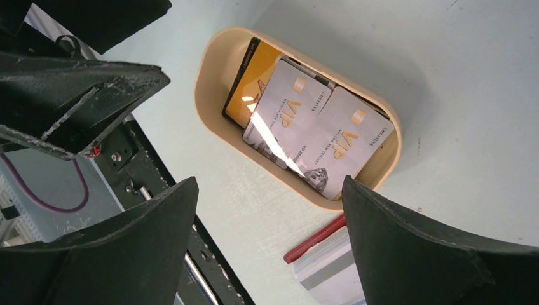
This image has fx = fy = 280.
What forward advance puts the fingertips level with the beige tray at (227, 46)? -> Close to 15.4 centimeters.
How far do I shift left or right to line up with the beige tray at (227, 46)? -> Close to 3.9 centimeters to the left.
